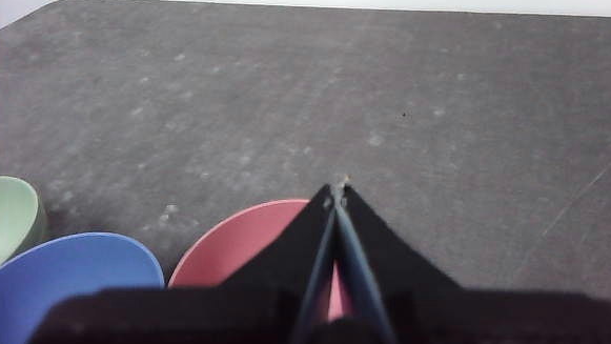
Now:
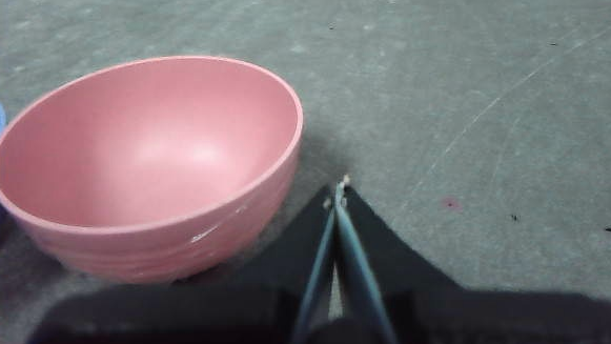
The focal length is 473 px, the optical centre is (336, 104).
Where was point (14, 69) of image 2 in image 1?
[138, 167]
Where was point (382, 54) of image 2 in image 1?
[453, 148]
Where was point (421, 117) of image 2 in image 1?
[493, 230]
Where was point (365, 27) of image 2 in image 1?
[436, 113]
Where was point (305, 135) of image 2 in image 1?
hidden
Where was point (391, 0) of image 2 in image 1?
[459, 76]
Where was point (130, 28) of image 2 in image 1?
[227, 116]
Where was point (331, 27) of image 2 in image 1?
[404, 113]
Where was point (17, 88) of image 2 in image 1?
[144, 189]
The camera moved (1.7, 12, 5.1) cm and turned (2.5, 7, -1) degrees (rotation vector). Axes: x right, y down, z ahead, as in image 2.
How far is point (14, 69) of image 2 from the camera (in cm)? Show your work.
Same point in image 1: (138, 167)
Lens distortion: small
Without the rotation = (138, 167) rotated by (-2.5, -7, 1) degrees = (63, 189)
Shift in y = 189 - 69 = 120 px
Pixels from centre = 189 - 104 = 85 px
Depth = (focal length × move down - pixels from centre × move ahead) / shift = (473 × 12 - 85 × 5.1) / 120 = (5676 - 433.5) / 120 = 5242.5 / 120 = 43.7 cm
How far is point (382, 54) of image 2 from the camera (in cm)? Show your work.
Same point in image 1: (453, 148)
Lens distortion: small
Without the rotation = (453, 148) rotated by (-2.5, -7, 1) degrees = (393, 169)
Shift in y = 169 - 54 = 115 px
Pixels from centre = 169 - 104 = 65 px
Depth = (focal length × move down - pixels from centre × move ahead) / shift = (473 × 12 - 65 × 5.1) / 115 = (5676 - 331.5) / 115 = 5344.5 / 115 = 46.5 cm
